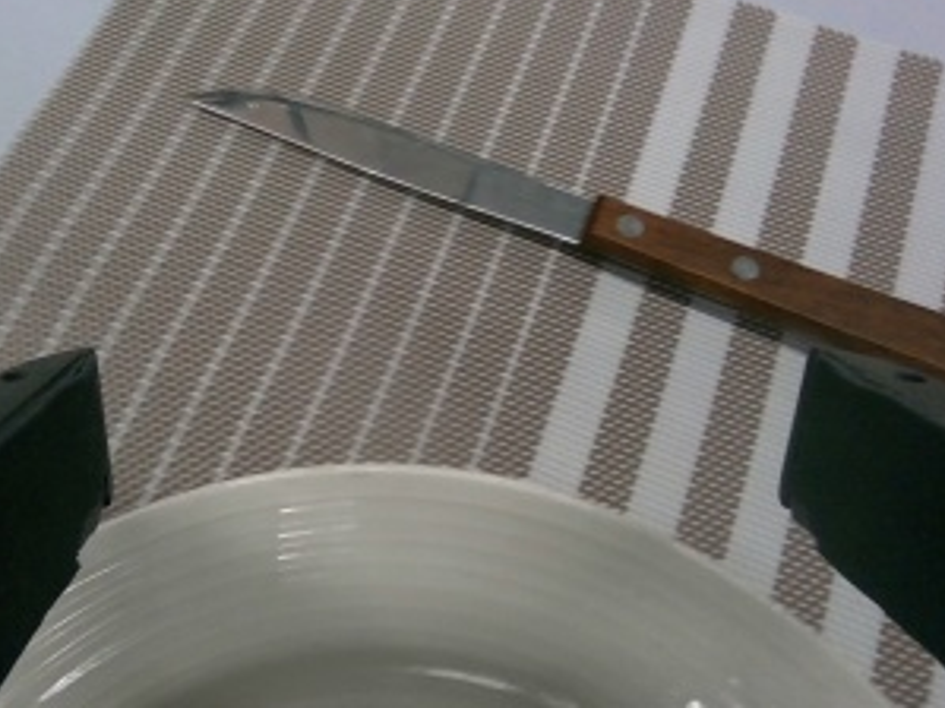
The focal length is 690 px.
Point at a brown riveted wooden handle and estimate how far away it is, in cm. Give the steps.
Pixel: (785, 292)
Edges: (794, 328), (813, 274)
Span in the image = √((813 - 794)² + (328 - 274)²) = 57 px
Real span ≈ 1.3 cm
Depth = focal length · real span / span in the image = 690 · 1.3 / 57 = 15.7 cm
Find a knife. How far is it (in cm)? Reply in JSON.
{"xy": [864, 320], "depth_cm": 15.2}
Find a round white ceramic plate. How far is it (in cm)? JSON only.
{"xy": [380, 586], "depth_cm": 11.6}
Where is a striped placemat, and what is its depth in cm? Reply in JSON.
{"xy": [327, 323], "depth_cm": 16.4}
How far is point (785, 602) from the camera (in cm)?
14.4
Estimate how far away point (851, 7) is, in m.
0.193
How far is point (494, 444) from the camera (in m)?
0.155
